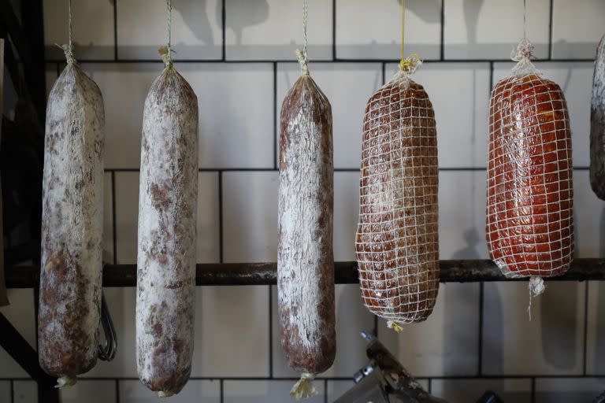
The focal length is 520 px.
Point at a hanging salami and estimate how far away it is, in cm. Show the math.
Location: (306, 233)
Opposite edges: (306, 47), (306, 397)
Span in the image = 397 - 47 = 350 px
Actual span ~ 43.3 cm
Depth = focal length * actual span / span in the image = 520 * 43.3 / 350 = 64.3 cm
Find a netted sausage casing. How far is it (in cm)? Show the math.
Location: (398, 205)
Opposite edges: (398, 320), (400, 72)
Span in the image = sqrt((400 - 398)**2 + (320 - 72)**2) = 248 px
Actual span ~ 30.7 cm
Depth = focal length * actual span / span in the image = 520 * 30.7 / 248 = 64.4 cm
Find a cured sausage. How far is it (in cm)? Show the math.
Location: (167, 234)
Opposite edges: (162, 395), (172, 64)
Span in the image = sqrt((172 - 162)**2 + (395 - 64)**2) = 331 px
Actual span ~ 41.1 cm
Depth = focal length * actual span / span in the image = 520 * 41.1 / 331 = 64.6 cm
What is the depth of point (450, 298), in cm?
93.2
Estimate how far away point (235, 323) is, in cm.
93.1
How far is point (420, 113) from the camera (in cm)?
64.2
